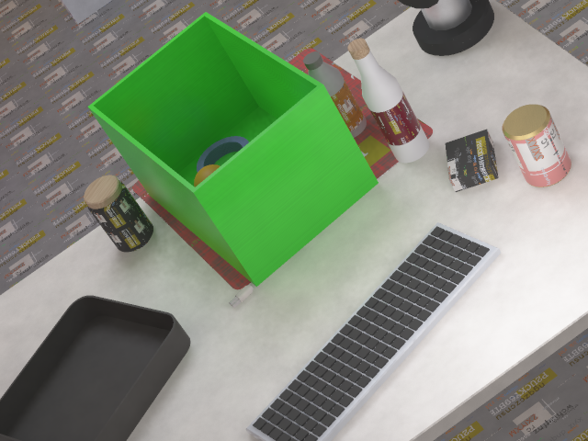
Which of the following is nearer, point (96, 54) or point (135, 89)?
point (135, 89)

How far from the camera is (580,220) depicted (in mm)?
2305

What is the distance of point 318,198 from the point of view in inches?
98.42

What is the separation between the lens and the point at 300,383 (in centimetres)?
229.5

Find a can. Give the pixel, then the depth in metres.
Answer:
(537, 145), 2.322 metres

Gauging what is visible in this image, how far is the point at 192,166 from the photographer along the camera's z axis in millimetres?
2794

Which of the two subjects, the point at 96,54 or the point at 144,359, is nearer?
the point at 144,359

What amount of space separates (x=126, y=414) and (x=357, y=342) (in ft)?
1.222

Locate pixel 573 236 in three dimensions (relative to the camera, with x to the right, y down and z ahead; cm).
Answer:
(40.3, 2.3, 228.8)

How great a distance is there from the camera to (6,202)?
415.6 cm

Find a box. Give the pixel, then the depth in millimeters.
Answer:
(471, 161), 2449 millimeters

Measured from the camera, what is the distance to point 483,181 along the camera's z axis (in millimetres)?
2444

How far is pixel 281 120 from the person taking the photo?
2.401 meters

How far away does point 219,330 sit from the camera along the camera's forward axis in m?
2.476

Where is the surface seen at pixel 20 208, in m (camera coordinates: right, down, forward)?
(-0.708, -0.032, 4.111)

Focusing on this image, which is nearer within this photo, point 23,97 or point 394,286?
point 394,286

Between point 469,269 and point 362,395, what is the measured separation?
0.815 feet

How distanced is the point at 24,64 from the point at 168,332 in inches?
88.99

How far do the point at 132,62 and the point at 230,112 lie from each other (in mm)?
1615
